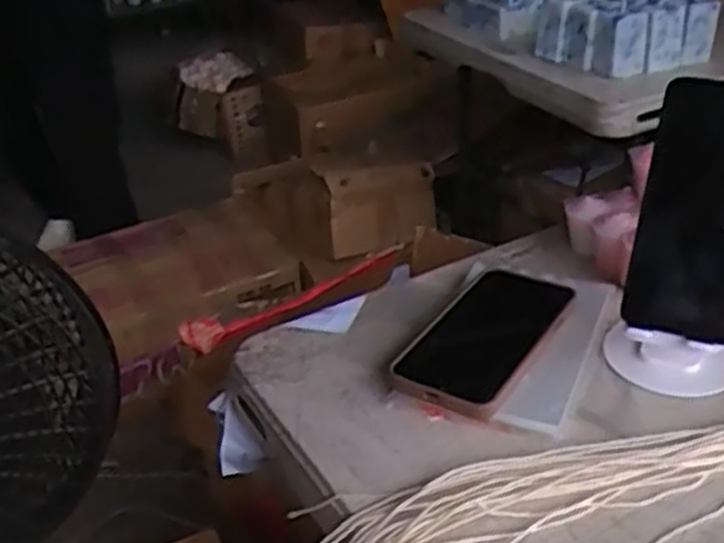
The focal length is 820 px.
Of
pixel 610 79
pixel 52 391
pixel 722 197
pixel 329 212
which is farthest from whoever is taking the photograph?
pixel 329 212

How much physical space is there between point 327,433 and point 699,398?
0.26 meters

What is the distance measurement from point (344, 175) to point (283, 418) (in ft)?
4.09

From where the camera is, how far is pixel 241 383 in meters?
0.61

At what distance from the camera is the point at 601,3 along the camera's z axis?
1.14m

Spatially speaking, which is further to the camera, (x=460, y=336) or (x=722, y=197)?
(x=460, y=336)

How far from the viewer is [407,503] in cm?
46.9

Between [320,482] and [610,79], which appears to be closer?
[320,482]

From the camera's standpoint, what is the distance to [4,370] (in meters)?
0.68

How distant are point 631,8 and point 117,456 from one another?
1171 mm

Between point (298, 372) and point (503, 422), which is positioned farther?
point (298, 372)

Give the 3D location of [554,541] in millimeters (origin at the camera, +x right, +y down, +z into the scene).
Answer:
(107, 150, 452)

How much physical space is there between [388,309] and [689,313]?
240 millimetres

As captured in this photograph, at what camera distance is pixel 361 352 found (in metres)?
0.62

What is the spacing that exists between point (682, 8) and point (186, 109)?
1.88 metres

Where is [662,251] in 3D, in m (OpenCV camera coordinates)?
(0.191, -0.013, 0.516)

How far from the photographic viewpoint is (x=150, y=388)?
1.69 m

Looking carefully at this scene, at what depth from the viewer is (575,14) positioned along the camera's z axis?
115.2cm

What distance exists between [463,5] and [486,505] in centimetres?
109.1

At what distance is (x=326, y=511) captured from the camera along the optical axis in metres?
0.50

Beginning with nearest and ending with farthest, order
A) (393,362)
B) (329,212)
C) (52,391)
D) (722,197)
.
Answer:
(722,197)
(393,362)
(52,391)
(329,212)

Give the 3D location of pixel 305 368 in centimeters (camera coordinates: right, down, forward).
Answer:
(-4.2, 7.2, 61.0)

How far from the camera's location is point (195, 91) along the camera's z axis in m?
2.76
